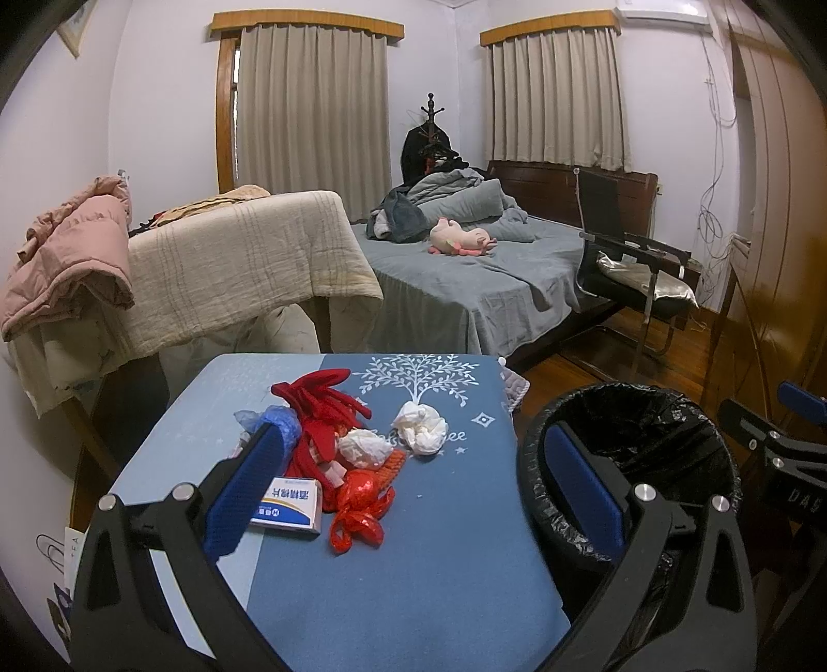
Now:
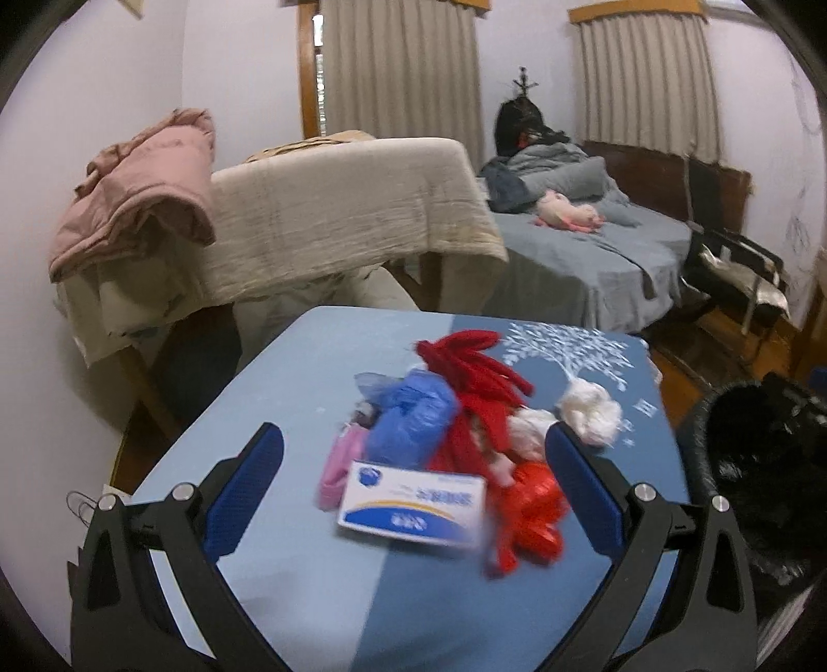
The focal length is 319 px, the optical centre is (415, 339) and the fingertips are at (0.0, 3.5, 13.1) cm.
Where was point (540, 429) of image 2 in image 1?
[359, 444]
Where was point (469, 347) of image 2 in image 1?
[322, 384]
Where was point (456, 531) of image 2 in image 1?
[299, 517]
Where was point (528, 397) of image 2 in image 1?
[367, 419]
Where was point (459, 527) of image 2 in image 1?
[302, 514]
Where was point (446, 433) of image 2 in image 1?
[292, 450]
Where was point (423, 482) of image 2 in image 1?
[275, 484]
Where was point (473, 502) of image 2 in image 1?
[309, 497]
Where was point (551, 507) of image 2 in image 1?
[370, 501]
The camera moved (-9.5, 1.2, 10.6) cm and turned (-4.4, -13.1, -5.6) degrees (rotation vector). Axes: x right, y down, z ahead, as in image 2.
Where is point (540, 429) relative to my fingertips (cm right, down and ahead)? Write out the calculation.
Match in image 1: (359, 444)
Lens distortion: too large to triangulate
Depth: about 23.9 cm
Right of the camera: about 10.2 cm
Down from the camera: about 7.3 cm
From the fingertips = (right, down, depth) - fingertips = (10.2, 7.3, 23.9) - (0.0, 3.5, 13.1) = (10.2, 3.8, 10.8) cm
If I closed now, would that point be between the fingertips? no
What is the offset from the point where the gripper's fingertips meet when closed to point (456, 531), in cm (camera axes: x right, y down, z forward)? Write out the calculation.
Match in image 1: (299, 517)
Lens distortion: too large to triangulate
Depth: about 19.2 cm
Right of the camera: about 2.9 cm
Down from the camera: about 13.3 cm
From the fingertips = (right, down, depth) - fingertips = (2.9, 13.3, 19.2) - (0.0, 3.5, 13.1) = (2.9, 9.8, 6.1) cm
If I closed now, would that point be between the fingertips? no
